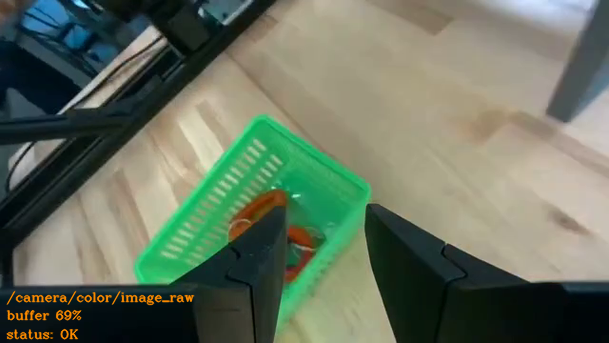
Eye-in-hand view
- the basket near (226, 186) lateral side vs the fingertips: left
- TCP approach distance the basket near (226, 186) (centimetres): 13
